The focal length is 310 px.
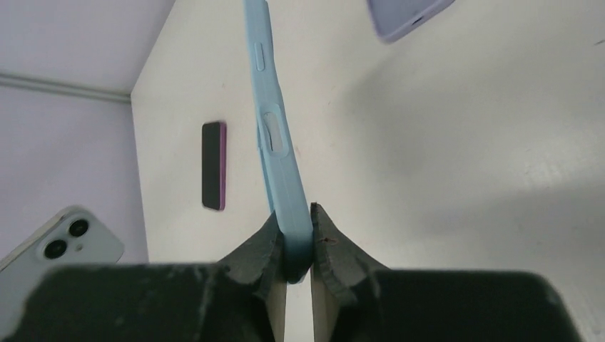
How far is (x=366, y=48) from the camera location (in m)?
0.30

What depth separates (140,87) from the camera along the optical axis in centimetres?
85.2

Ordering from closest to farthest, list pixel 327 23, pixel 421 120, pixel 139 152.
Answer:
pixel 421 120 < pixel 327 23 < pixel 139 152

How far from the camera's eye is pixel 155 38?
2.512 feet

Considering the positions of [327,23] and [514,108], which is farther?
[327,23]

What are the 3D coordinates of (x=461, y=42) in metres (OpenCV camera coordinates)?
(0.122, -0.101, 0.235)

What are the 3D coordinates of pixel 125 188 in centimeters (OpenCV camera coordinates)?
(-48.8, 4.0, 84.0)

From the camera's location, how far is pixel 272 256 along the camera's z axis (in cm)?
8.5

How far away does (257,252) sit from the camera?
87 mm

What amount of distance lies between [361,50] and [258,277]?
28.7 cm

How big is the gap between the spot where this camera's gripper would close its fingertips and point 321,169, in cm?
19.6

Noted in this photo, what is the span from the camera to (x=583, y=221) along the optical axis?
0.18 metres

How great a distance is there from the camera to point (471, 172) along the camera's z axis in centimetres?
22.9

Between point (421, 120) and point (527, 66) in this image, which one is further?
point (421, 120)

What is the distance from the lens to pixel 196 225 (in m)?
0.58

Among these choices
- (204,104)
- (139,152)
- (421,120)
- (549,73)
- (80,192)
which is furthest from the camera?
(139,152)

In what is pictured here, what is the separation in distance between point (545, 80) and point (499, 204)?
8.6 centimetres

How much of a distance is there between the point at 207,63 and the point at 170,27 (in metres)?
0.23

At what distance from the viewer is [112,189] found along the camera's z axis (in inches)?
32.23

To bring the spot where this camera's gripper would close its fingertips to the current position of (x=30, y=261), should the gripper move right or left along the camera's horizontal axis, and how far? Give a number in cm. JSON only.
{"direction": "left", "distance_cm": 17.2}

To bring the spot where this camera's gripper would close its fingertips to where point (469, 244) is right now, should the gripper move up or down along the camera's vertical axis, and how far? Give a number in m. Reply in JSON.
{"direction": "down", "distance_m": 0.035}

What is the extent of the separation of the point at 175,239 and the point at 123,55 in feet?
1.67

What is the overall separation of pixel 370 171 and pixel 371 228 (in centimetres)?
5.4

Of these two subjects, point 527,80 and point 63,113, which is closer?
point 527,80

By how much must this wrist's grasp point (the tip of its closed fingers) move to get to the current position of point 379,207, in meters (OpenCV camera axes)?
(0.072, 0.014, 0.139)

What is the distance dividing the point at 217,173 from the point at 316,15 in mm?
281

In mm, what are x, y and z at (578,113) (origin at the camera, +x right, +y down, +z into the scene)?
(167, -37, 185)
